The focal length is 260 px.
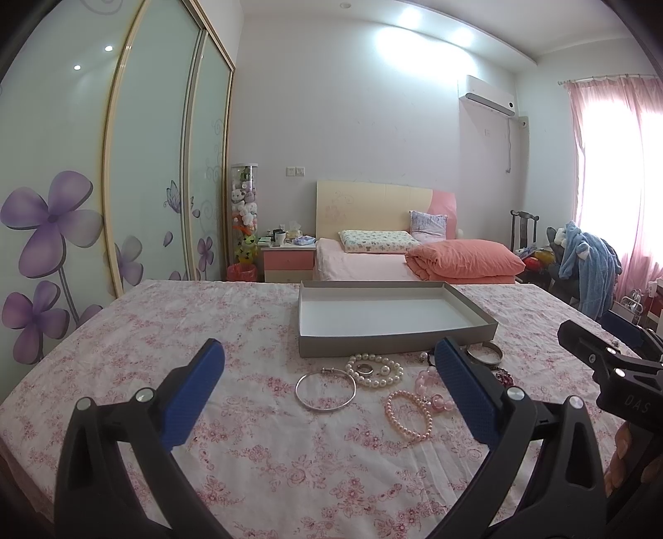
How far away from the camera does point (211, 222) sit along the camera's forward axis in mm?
1923

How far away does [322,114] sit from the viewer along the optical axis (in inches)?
83.26

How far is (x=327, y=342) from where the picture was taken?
0.322 metres

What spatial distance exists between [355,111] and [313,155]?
0.630 meters

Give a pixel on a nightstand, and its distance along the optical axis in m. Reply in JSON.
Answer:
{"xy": [288, 256], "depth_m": 2.130}

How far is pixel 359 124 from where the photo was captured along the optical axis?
218.2cm

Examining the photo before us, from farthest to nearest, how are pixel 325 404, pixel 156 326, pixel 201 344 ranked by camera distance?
1. pixel 156 326
2. pixel 201 344
3. pixel 325 404

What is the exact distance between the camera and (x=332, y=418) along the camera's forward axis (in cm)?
23.1

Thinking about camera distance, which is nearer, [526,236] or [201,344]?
[201,344]

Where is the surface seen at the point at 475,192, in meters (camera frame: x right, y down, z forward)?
(1.676, -0.902, 2.501)

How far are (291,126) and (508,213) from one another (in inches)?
108.85

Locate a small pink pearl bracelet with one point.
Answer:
(408, 416)

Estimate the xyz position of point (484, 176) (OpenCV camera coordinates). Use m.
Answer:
(1.803, -1.104, 2.454)

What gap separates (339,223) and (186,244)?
1387 mm

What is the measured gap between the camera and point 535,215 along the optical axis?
2278 mm

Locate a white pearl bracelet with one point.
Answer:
[376, 370]

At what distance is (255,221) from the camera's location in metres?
2.215

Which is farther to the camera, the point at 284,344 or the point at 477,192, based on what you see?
the point at 477,192

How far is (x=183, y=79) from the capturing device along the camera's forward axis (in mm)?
1058

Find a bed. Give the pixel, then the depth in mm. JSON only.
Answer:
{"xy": [372, 261], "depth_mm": 1807}

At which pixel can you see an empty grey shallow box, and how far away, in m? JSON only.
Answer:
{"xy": [397, 345], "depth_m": 0.336}

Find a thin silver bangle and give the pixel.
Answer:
(326, 390)

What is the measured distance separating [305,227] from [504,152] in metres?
2.646
